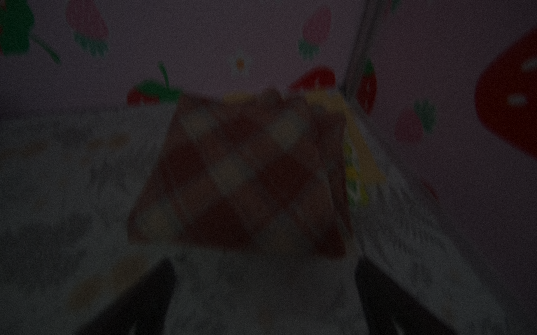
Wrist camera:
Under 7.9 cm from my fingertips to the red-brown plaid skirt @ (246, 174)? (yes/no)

no

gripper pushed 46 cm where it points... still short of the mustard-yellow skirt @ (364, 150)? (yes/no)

no

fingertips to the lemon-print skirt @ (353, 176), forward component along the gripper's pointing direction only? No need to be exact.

15 cm

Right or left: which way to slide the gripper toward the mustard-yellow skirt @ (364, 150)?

right

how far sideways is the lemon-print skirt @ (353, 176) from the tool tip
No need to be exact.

right: 12 cm

